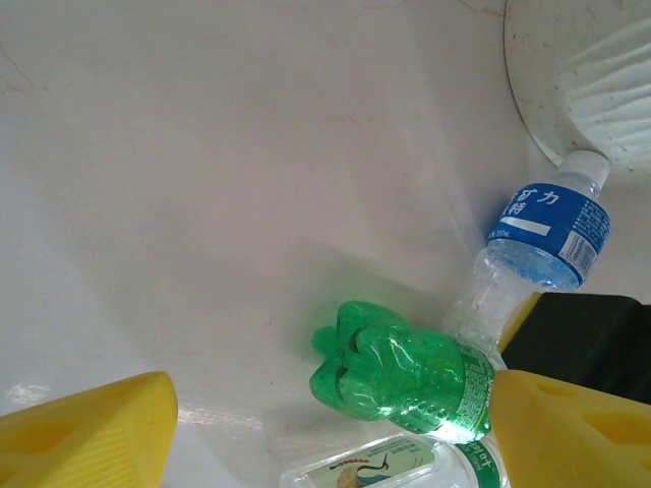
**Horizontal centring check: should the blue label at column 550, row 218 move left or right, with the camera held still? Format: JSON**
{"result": "left"}

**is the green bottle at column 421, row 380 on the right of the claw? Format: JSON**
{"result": true}

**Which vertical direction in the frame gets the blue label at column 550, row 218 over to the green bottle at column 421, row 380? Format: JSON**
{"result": "down"}

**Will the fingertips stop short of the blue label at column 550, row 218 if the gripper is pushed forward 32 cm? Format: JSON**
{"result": false}

